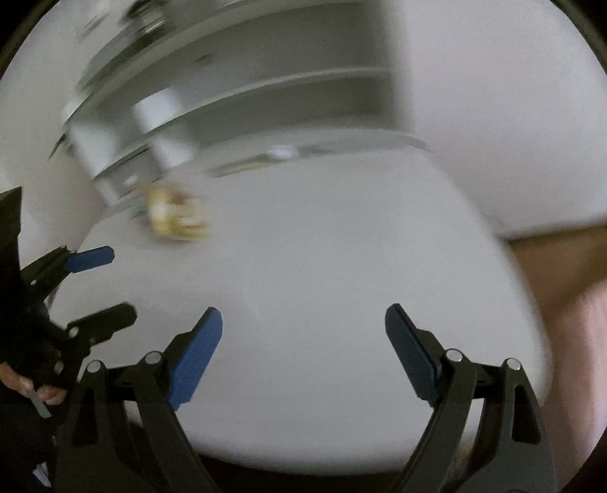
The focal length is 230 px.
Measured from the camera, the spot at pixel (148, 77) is 0.381 m away.
